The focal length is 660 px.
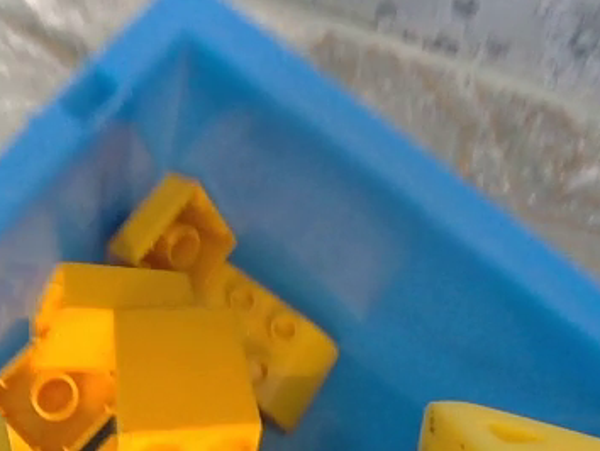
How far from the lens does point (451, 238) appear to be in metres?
0.14

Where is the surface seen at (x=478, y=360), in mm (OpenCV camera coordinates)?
(44, 34, 176)

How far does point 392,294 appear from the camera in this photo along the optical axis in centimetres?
17.5

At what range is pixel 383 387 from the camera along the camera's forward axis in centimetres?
23.8

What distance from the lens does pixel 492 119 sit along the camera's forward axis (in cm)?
29.0

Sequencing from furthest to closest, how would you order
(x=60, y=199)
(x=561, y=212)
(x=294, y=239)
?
(x=561, y=212), (x=294, y=239), (x=60, y=199)

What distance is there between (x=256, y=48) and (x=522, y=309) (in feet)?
0.26

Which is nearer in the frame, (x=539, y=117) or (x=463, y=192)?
(x=463, y=192)

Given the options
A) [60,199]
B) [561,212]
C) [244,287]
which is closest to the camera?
[60,199]

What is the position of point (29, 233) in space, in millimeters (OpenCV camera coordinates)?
(-56, 2, 132)

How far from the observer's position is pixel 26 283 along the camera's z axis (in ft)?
0.51

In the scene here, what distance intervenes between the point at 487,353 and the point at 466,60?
174mm

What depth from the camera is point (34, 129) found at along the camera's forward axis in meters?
0.12

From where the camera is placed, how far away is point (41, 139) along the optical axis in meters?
0.12

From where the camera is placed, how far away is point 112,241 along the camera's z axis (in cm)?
20.0

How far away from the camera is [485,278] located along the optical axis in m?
0.14

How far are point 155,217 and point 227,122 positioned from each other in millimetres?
53

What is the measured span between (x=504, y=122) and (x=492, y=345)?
0.15 metres

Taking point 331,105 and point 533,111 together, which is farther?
point 533,111

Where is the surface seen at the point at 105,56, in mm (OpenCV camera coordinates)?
(-40, -35, 131)

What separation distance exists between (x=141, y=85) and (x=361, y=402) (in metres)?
0.15

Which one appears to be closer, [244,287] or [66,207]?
[66,207]

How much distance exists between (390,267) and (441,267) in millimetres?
16
